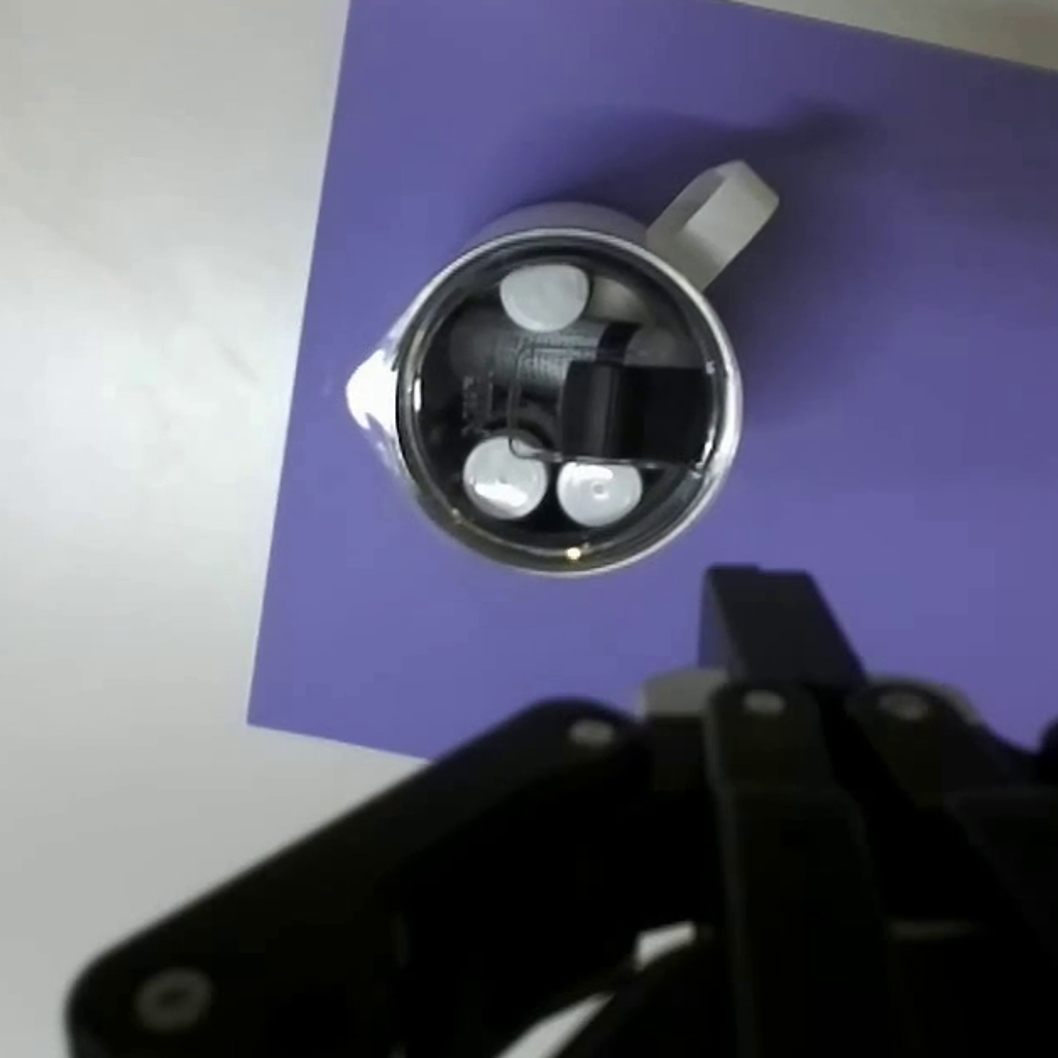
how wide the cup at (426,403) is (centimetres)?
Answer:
roughly 8.1 cm
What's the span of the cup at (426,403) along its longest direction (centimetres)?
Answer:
roughly 11.4 cm
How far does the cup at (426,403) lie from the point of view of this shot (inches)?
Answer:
roughly 11.8 in
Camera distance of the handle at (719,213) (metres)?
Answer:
roughly 0.295 m
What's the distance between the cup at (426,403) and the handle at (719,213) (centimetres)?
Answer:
roughly 8.3 cm
